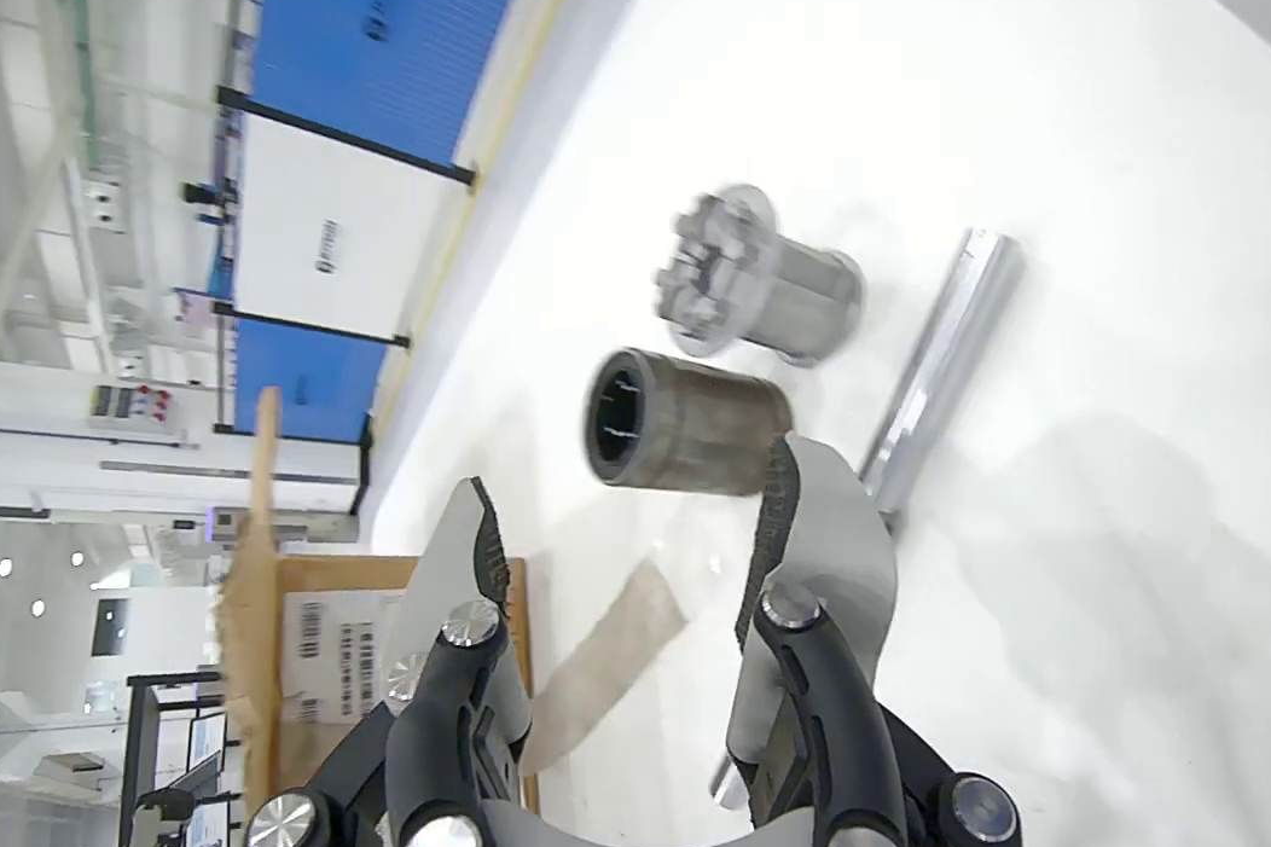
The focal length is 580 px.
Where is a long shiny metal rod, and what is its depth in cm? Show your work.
Location: (979, 284)
Edges: (908, 361), (963, 386)
Size in pixels = sqrt((963 - 908)^2 + (386 - 361)^2) = 60 px
True size ≈ 1.8 cm
Distance from the camera = focal length * true size / size in pixels = 580 * 1.8 / 60 = 17.4 cm
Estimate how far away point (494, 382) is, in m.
0.53
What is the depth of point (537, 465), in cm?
43.7
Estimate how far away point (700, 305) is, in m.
0.19
